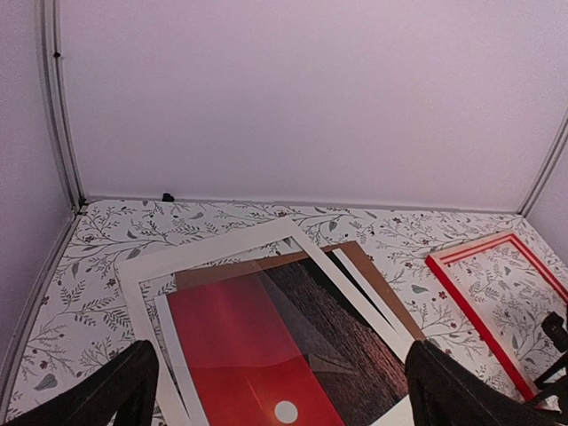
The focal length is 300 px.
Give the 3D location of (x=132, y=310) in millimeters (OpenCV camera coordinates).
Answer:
(-192, 131, 345)

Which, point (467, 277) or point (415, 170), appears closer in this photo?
point (467, 277)

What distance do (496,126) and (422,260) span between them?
368 mm

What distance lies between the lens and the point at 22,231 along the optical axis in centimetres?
34.6

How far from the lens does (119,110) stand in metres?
0.440

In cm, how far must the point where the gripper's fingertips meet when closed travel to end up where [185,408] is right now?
25.0

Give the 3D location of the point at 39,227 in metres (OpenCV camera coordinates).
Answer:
(-0.407, 0.032, 0.397)

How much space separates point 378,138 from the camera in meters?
0.537

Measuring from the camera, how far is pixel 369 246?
20.23 inches

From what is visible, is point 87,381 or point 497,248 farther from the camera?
point 497,248

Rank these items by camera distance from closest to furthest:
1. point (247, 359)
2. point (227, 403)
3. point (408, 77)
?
1. point (227, 403)
2. point (247, 359)
3. point (408, 77)

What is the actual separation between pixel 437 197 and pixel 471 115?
8.24 inches

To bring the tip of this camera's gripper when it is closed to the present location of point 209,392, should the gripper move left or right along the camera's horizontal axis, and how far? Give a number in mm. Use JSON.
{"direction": "left", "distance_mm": 78}

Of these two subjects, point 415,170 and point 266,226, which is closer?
point 266,226

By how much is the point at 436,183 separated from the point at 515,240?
26.8 cm

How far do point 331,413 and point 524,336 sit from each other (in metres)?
0.374

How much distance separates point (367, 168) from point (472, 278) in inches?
11.70

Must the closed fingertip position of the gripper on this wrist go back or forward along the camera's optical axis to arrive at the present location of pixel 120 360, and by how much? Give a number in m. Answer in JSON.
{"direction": "back", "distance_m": 0.020}

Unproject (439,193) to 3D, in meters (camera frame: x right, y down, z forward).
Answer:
(0.372, -0.035, 0.643)

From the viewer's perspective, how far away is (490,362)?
0.334 m

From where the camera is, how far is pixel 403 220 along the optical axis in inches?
23.32

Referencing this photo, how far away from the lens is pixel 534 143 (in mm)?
594

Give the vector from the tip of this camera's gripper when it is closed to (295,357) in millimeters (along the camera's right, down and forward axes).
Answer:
(17, 124, 236)

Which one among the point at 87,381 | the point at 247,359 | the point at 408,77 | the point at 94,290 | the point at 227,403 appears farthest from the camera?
the point at 408,77

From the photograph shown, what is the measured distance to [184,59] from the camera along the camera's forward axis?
411 millimetres

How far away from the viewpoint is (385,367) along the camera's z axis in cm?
32.6

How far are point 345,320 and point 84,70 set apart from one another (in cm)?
55.3
